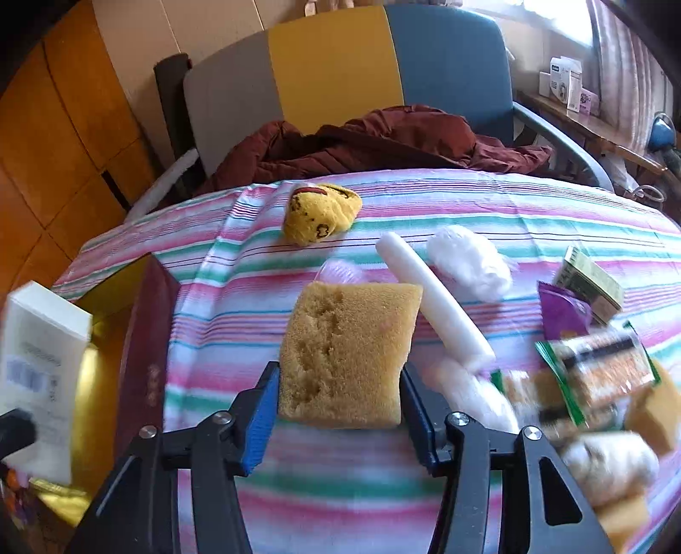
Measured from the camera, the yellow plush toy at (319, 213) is 21.4 cm away.
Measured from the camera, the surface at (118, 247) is 40.3 cm away.
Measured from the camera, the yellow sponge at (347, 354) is 10.5 cm away.
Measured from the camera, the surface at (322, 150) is 40.6 cm away.
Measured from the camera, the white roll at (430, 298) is 13.4 cm away.
